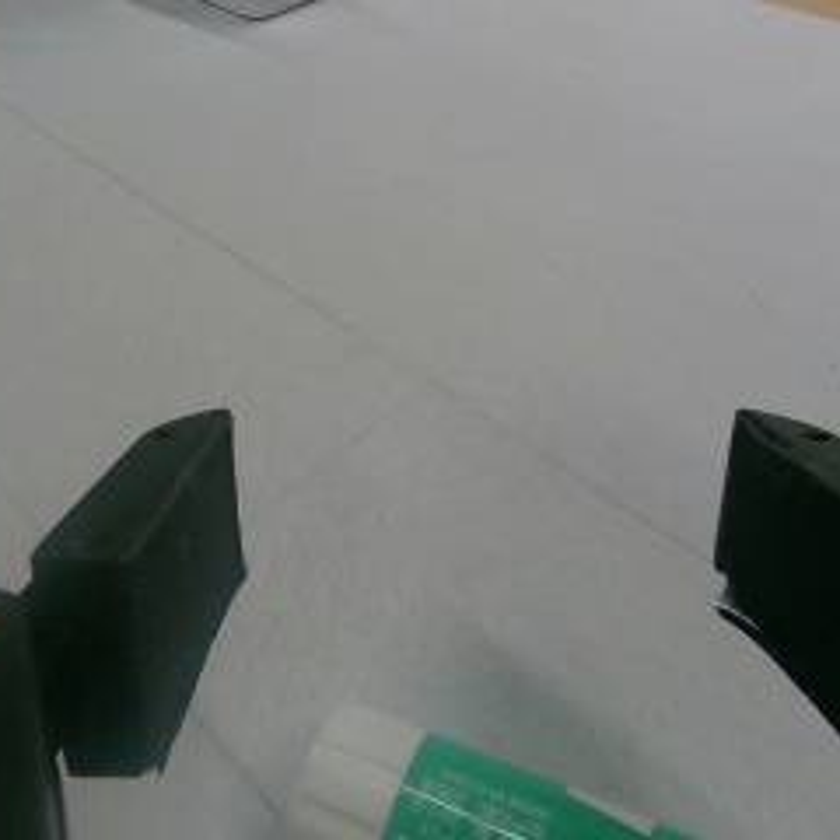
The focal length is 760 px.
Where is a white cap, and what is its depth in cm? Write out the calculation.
Pixel: (348, 785)
Endpoints: (305, 761), (392, 799)
Size in the image = √((392 - 305)² + (799 - 761)²) = 95 px
Actual size ≈ 1.4 cm
Depth = focal length · actual size / size in the image = 760 · 1.4 / 95 = 11.2 cm
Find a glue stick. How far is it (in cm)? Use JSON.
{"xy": [393, 782], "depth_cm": 10.8}
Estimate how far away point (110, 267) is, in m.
0.235
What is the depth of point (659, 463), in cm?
18.0
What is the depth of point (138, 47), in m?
0.348
